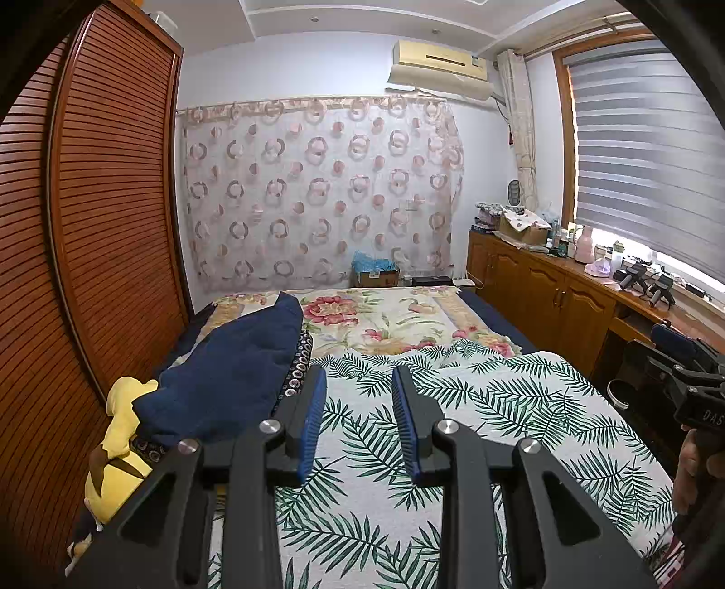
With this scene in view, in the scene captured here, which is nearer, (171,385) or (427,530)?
(427,530)

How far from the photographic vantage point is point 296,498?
0.834ft

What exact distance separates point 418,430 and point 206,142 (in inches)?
92.09

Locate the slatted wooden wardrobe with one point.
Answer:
(90,227)

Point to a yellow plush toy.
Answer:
(118, 449)

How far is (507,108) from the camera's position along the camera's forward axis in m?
1.682

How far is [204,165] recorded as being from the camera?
171.1 centimetres

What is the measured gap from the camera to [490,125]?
75.33 inches

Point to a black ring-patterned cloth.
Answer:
(300, 363)

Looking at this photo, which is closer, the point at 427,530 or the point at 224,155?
the point at 427,530

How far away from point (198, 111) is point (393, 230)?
189.3 cm

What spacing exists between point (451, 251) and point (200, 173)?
2160 millimetres

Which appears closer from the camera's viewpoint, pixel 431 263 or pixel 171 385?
pixel 171 385

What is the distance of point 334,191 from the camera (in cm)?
198.6

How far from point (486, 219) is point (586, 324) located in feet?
3.982

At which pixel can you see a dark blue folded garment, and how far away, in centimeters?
(231, 372), 32.6 centimeters

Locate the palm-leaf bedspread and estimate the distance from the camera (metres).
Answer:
[476, 408], 0.385 metres

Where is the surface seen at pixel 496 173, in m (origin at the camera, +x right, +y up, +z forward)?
(1.219, 1.142, 2.094)

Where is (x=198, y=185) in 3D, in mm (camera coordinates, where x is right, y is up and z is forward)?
(-1247, 892, 1759)

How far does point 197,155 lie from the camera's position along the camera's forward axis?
1.664 m

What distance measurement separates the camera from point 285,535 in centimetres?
20.8

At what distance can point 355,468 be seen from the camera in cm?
30.0
